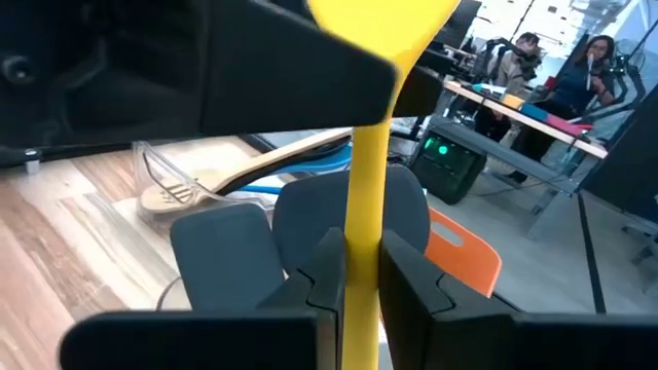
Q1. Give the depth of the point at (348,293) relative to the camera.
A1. 9.4 cm.

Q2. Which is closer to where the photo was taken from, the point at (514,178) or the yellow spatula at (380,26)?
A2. The yellow spatula at (380,26).

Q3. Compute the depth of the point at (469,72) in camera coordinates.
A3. 313.6 cm.

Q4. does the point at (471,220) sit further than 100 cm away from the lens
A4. Yes.

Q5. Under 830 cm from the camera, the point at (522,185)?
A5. Yes.

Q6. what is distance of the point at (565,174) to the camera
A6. 275.4 cm.

